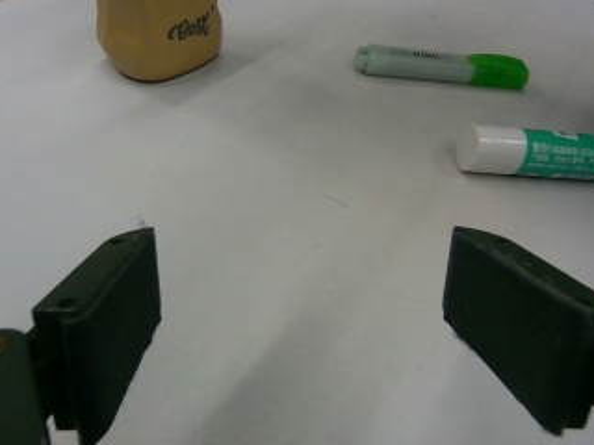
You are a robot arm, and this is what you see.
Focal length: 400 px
<question>Any idea how wide the green highlighter at (439, 65) is?</question>
<answer>0.8 inches wide.</answer>
<question>What is the direct line distance between the green highlighter at (439, 65) and the glue stick at (555, 154)?</question>
<answer>Straight line: 4.2 inches.</answer>
<question>Which object lies further away from the lens, the green highlighter at (439, 65) or the glue stick at (555, 154)?</question>
<answer>The green highlighter is the more distant one.</answer>
<question>Find the depth of the cup at (158, 36).</question>
<answer>It's about 9.6 inches away.</answer>
<question>How long do you think the green highlighter at (439, 65) is?</question>
<answer>4.8 inches or so.</answer>
